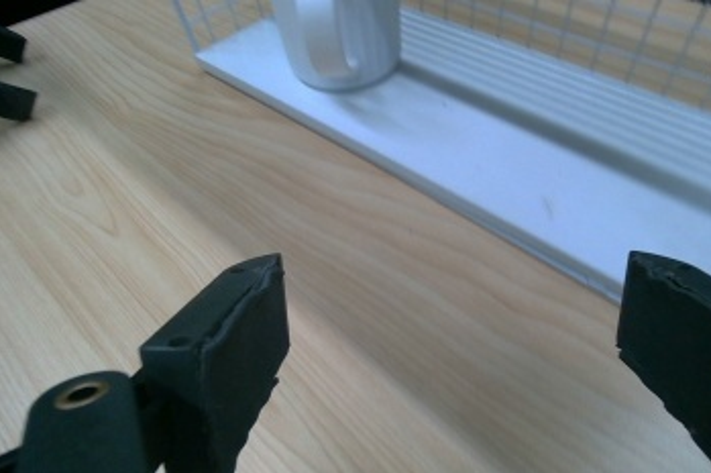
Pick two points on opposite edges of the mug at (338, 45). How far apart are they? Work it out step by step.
Physical size: about 7.9 cm
Edge pixels: (284, 45), (400, 45)
Size in the image = 400 - 284 = 116 px
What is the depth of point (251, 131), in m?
0.307
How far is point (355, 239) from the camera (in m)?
0.247
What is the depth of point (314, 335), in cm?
21.3
